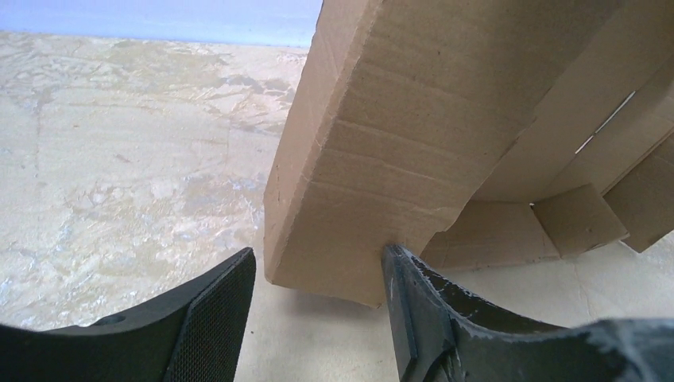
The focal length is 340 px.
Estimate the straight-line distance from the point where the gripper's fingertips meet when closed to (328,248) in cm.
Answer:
0.9

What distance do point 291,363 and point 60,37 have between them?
39.2cm

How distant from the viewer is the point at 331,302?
0.737ft

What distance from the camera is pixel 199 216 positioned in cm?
24.3

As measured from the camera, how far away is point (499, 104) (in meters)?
0.124

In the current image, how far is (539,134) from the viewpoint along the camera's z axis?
260 millimetres

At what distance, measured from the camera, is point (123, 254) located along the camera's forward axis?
0.698 feet

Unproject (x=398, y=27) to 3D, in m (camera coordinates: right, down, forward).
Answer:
(0.017, -0.051, 0.104)

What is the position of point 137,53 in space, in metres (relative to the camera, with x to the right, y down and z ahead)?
(-0.215, -0.147, 0.353)

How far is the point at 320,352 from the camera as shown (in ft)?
0.664

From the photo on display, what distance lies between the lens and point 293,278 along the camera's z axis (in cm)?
16.6

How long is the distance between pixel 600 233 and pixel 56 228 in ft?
1.389

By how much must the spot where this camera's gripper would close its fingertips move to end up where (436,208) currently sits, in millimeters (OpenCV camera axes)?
(49, -18, 2)

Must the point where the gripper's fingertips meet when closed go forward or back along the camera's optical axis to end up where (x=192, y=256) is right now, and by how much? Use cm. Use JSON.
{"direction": "forward", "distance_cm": 7.5}

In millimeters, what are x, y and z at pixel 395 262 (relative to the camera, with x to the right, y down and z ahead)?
(20, 26, 130)

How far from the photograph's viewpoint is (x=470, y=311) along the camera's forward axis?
8.5 centimetres

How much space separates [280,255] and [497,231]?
0.692ft

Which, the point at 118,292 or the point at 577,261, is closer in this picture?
the point at 118,292

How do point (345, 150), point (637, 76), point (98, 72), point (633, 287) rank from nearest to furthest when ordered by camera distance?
point (345, 150) → point (637, 76) → point (633, 287) → point (98, 72)

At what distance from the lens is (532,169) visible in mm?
287

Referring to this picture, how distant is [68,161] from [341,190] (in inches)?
9.05

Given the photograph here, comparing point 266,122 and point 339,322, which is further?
point 266,122

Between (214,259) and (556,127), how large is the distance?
0.873ft

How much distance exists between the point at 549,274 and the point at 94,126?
15.56 inches

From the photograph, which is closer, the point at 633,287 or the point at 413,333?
the point at 413,333

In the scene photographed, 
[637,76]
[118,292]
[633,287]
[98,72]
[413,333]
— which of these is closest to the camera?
[413,333]

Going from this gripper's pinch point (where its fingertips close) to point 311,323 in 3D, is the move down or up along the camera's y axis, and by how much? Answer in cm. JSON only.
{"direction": "down", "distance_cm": 5.6}
